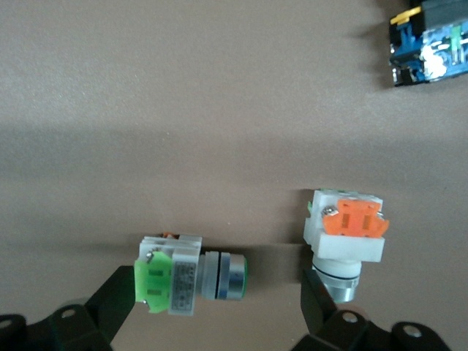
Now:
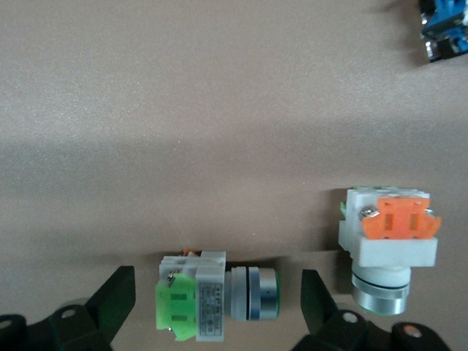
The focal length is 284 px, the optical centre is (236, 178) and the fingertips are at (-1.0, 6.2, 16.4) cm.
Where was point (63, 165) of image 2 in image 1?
[57, 144]
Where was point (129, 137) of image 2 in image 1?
[122, 124]
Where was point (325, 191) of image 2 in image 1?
[296, 190]
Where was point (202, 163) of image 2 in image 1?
[188, 155]
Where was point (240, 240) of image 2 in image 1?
[215, 227]
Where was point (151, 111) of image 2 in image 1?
[145, 102]
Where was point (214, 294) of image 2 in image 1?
[188, 273]
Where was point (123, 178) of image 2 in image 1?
[113, 161]
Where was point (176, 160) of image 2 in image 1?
[164, 150]
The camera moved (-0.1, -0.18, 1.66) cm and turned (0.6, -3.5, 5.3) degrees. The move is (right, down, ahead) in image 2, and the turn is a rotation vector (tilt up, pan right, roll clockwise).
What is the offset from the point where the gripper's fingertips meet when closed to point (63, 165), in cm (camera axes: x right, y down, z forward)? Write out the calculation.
Same point in image 1: (57, 144)
Lens distortion: small
With the camera's turn undone = (57, 144) rotated by (-0.6, 3.5, -5.3) degrees = (78, 163)
Shift in x = 78 - 63 = 15 px
Pixels from centre = 78 - 236 = -158 px
Depth = (focal length * move right - pixels from centre * move ahead) / shift = (284 * (-0.1) - (-158) * 1.66) / 15 = (-28.4 - (-262.28)) / 15 = 233.88 / 15 = 15.6 cm
Right of the camera = (x - centre x) * depth / focal length = (63 - 236) * 15.6 / 284 = -9.5 cm
Down from the camera = (y - centre y) * depth / focal length = (165 - 178) * 15.6 / 284 = -0.7 cm
Offset = (right, down, depth) - fingertips = (-9.5, -0.7, 15.6) - (-1.0, 6.2, 16.4) = (-8.5, -6.9, -0.8) cm
Between the fingers? no
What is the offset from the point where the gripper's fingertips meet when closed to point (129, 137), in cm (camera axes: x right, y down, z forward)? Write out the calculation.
Same point in image 1: (122, 124)
Lens distortion: small
With the camera's turn undone = (122, 124) rotated by (-0.6, 3.5, -5.3) degrees = (138, 138)
Shift in x = 138 - 129 = 9 px, too small to triangulate
Depth ≈ 15.1 cm
Right of the camera = (x - centre x) * depth / focal length = (129 - 236) * 15.1 / 284 = -5.7 cm
Down from the camera = (y - centre y) * depth / focal length = (137 - 178) * 15.1 / 284 = -2.2 cm
Offset = (right, down, depth) - fingertips = (-5.7, -2.2, 15.1) - (-1.0, 6.2, 16.4) = (-4.7, -8.4, -1.3) cm
Between the fingers? no
